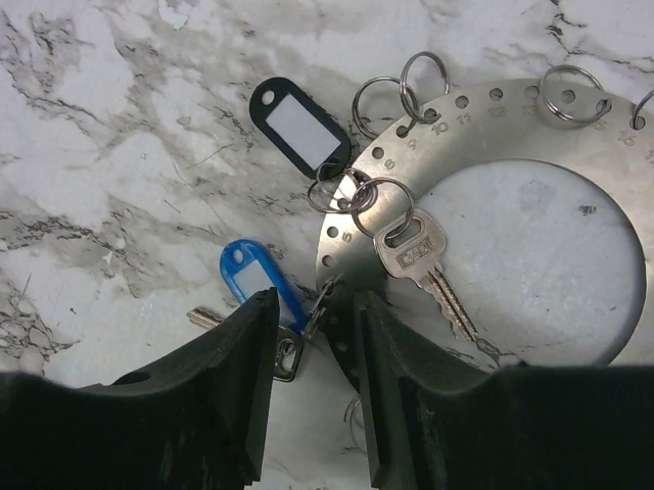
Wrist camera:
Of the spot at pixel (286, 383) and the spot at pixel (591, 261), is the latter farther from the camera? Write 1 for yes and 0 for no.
0
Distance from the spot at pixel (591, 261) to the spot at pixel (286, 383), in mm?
124 millimetres
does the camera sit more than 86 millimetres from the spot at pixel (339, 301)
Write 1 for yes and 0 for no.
1
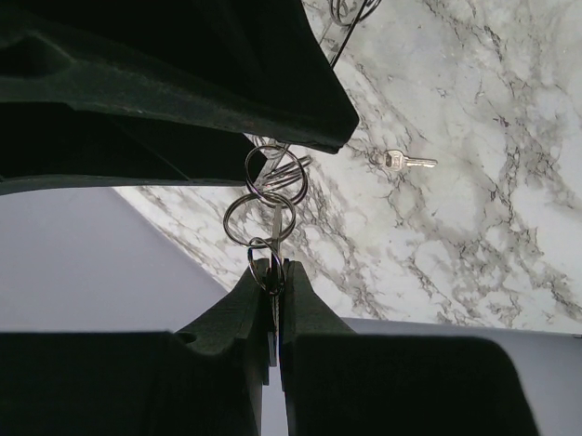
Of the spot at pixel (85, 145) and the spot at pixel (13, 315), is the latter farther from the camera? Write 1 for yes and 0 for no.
1
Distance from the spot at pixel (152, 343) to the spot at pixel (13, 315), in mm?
675 millimetres
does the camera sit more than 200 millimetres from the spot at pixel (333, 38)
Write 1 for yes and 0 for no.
1
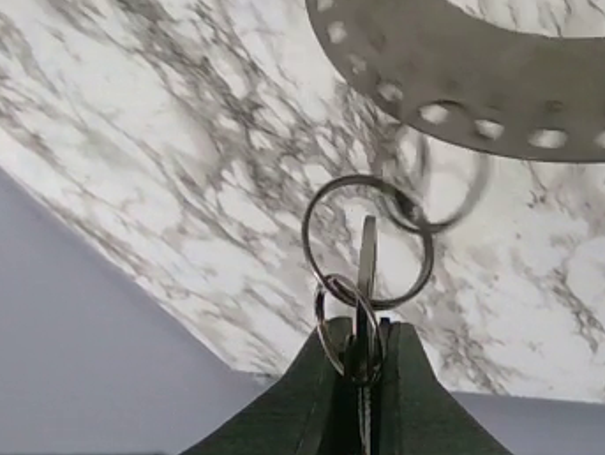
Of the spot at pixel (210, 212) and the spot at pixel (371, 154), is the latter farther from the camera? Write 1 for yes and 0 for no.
0
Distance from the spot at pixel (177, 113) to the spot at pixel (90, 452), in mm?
418 millimetres
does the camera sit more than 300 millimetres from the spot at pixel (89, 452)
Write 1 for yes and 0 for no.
1
